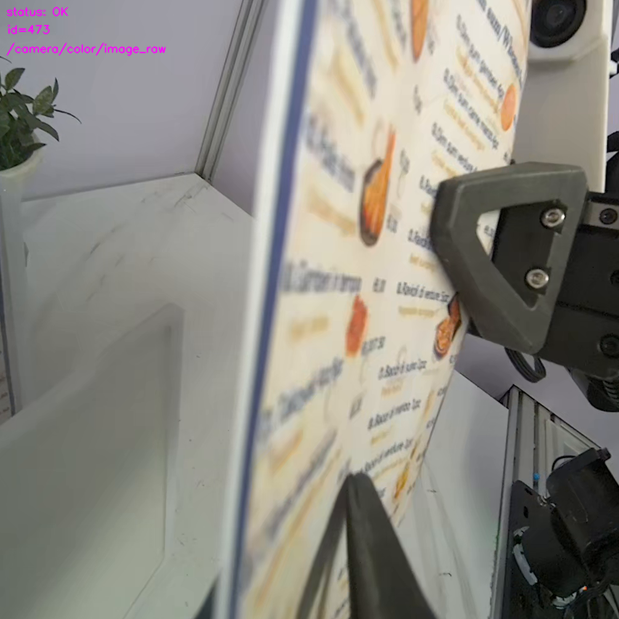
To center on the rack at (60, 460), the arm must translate left.
